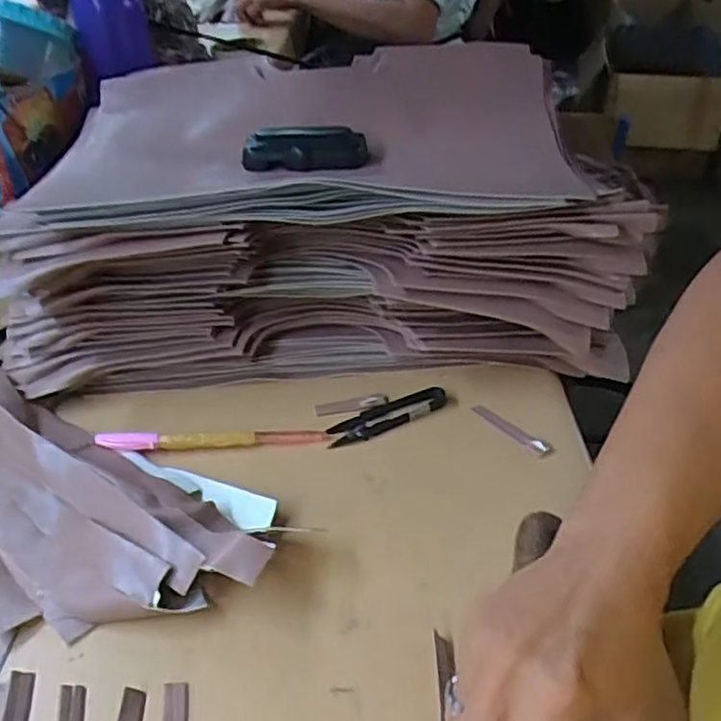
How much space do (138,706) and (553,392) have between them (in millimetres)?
353

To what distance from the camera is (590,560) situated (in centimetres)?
27.2

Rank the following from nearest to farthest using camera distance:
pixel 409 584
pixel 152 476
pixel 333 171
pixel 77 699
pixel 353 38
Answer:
pixel 77 699, pixel 409 584, pixel 152 476, pixel 333 171, pixel 353 38

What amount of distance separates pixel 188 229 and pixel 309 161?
14.8 cm

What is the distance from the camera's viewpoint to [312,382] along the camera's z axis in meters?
0.533

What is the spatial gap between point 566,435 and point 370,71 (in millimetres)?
428

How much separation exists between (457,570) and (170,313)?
282mm

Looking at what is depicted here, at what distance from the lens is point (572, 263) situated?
18.55 inches

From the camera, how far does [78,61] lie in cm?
73.7

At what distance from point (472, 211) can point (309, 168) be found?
0.561 ft

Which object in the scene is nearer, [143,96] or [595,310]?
[595,310]

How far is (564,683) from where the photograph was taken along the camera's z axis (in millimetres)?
231

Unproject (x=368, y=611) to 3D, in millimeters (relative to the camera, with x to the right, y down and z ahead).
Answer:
(5, 141, 368)

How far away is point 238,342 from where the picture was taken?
0.509 m

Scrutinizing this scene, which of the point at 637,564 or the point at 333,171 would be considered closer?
the point at 637,564

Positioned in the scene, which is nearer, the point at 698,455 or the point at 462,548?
the point at 698,455

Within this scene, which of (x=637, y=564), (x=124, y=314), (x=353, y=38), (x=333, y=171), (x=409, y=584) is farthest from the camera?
(x=353, y=38)

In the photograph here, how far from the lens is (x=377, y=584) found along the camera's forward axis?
0.383 metres

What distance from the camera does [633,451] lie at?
0.988 feet

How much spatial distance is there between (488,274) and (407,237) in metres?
0.066

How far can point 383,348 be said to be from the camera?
1.736 feet

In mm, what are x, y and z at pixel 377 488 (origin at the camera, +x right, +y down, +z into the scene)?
(11, 85, 436)

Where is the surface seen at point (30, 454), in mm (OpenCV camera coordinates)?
(-220, 62, 438)
